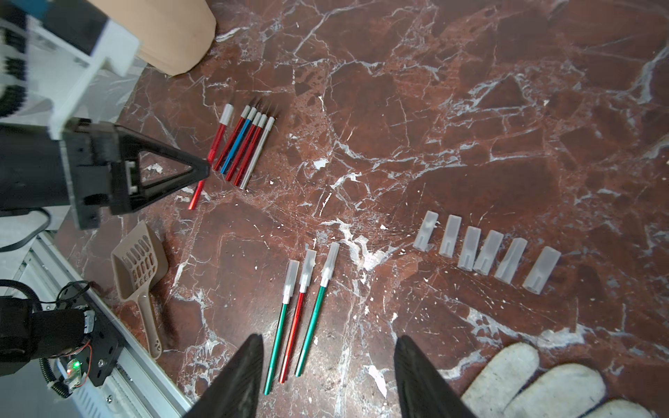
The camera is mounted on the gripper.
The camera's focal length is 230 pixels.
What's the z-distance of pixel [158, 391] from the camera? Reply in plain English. It's roughly 32.5 cm from the lens.
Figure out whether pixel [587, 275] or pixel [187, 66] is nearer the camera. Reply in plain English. That would be pixel [587, 275].
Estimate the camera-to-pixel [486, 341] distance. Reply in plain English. Estimated at 21.4 cm.
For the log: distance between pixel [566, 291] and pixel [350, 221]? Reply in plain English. About 20.5 cm.
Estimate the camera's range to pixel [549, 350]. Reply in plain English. About 19.8 cm.
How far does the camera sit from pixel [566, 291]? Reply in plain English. Approximately 20.3 cm.
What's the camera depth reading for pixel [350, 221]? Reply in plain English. Looks like 28.7 cm.
